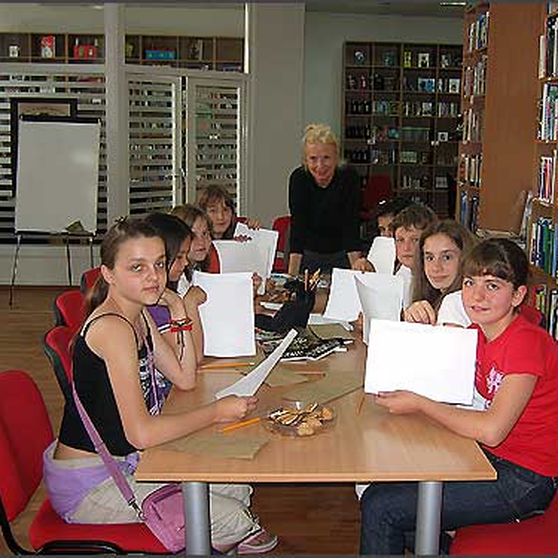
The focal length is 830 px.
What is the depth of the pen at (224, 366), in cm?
273.0
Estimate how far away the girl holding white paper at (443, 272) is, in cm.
300.4
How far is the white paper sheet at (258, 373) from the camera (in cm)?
220.7
